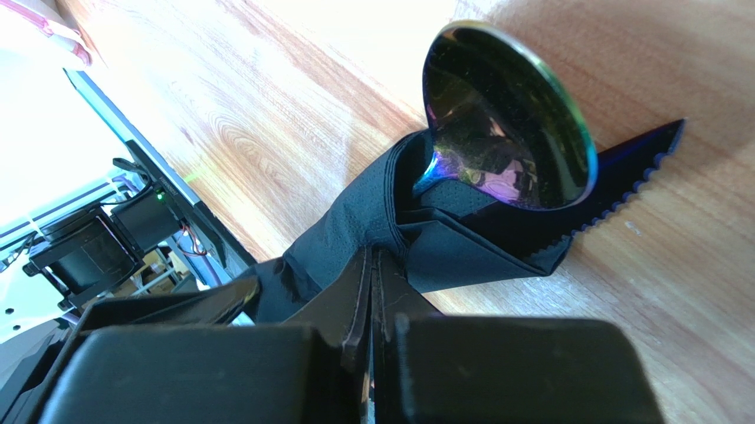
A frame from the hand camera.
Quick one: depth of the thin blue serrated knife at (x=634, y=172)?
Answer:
approximately 7.0 centimetres
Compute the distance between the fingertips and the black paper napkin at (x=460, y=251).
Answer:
approximately 4.5 centimetres
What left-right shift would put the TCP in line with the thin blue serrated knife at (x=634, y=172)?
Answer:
right: 4.9 centimetres
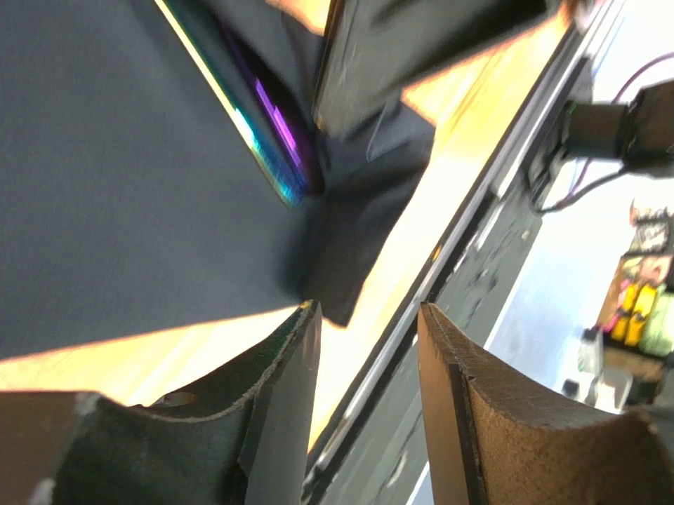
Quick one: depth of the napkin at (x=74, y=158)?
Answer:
approximately 14.7 centimetres
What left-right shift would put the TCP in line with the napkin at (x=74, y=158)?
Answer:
left: 9.6 centimetres
